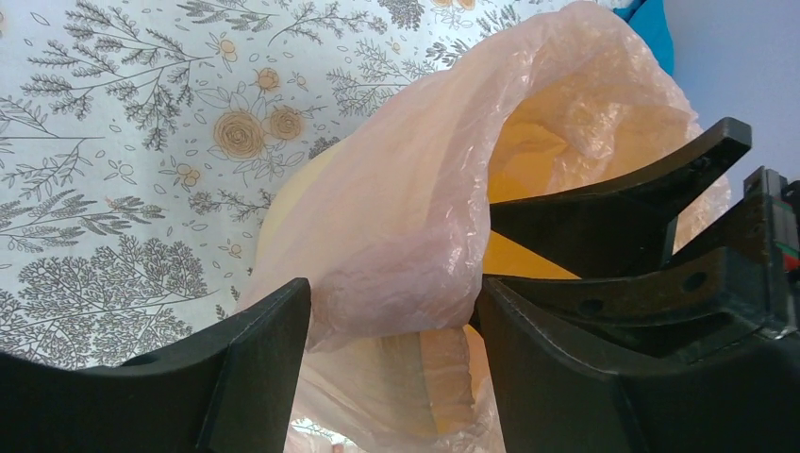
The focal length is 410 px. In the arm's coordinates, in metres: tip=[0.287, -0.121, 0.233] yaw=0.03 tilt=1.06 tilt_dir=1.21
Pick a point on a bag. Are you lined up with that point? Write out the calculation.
Bag: at (415, 217)
Going straight down, the gripper lands at: (395, 281)
Gap right in the image ≈ -0.009 m (measured in the arm's xy plane; from this camera angle, the point appears right of the landing spot)
Gap up in the image ≈ 0.021 m
Image right, in the arm's axes = (cos(yaw), sin(yaw)) = (cos(0.03), sin(0.03)) = (1.000, 0.030)
Image up, in the arm's axes = (-sin(yaw), cos(yaw)) = (-0.030, 1.000)
Move = gap right · image right + gap up · image up = -0.009 · (1.000, 0.030) + 0.021 · (-0.030, 1.000) = (-0.010, 0.021) m
New position = tip + move = (0.287, -0.121) + (-0.010, 0.021) = (0.277, -0.100) m
Length of the move = √((-0.010)² + 0.021²) = 0.023 m
Lined up (within 0.02 m)? 0.023 ≥ 0.02, so no
